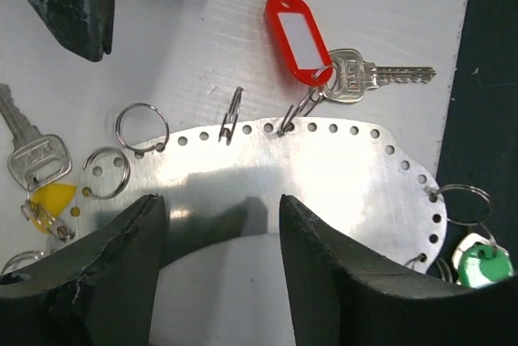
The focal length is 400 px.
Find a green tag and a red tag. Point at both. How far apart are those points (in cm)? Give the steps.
Green tag: pixel (484, 265), depth ≈ 17.4 cm
Red tag: pixel (298, 39), depth ≈ 17.4 cm
Gap in the image plane ≈ 13.0 cm
Depth gap = 17.4 − 17.4 = 0.0 cm
Total distance = √(gap in the image plane² + depth gap²) = √(13.0² + 0.0²) = 13.0 cm
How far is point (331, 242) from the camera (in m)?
0.097
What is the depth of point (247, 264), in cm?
17.2
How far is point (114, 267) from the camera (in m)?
0.084
